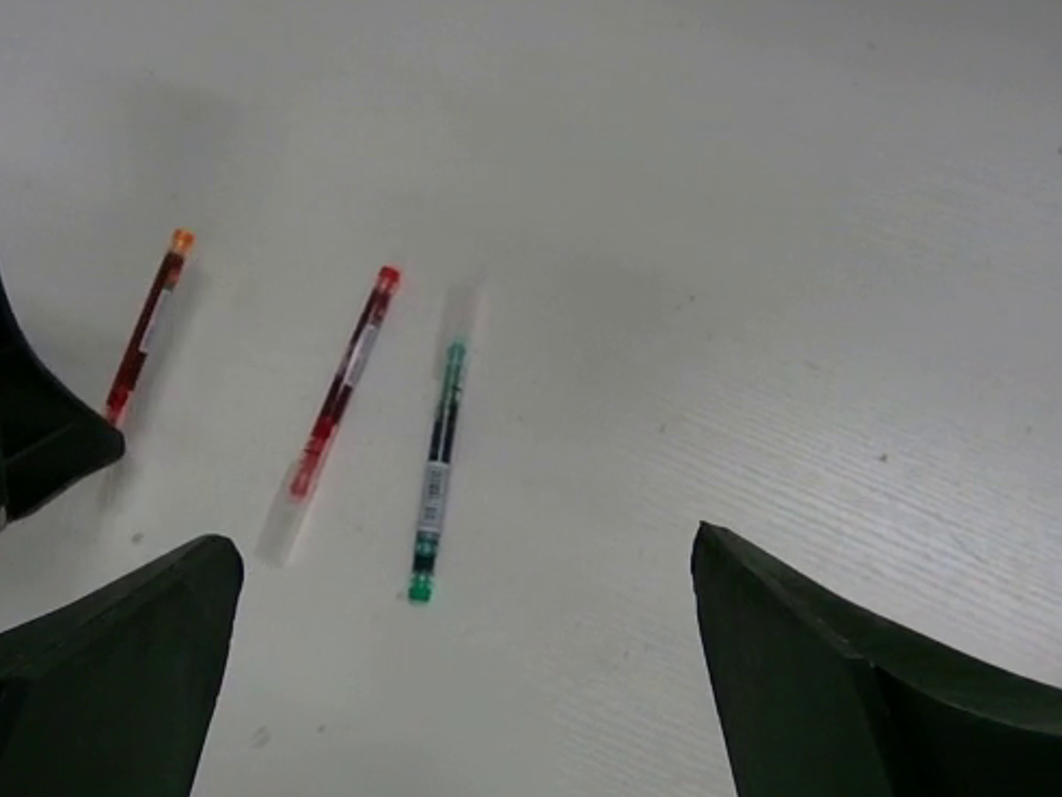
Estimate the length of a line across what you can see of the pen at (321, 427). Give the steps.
True span ≈ 14.1 cm
Opposite edges: (269, 558), (387, 266)
Span in pixels = √((387 - 269)² + (558 - 266)²) = 315 px
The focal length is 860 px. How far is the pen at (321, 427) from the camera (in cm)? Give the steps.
Depth = focal length × true span / span in pixels = 860 × 14.1 / 315 = 38.5 cm
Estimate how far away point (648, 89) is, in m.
0.394
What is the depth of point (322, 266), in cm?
40.4
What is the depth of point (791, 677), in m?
0.102
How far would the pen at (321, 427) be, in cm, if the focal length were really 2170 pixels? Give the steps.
Depth = focal length × true span / span in pixels = 2170 × 14.1 / 315 = 97.1 cm
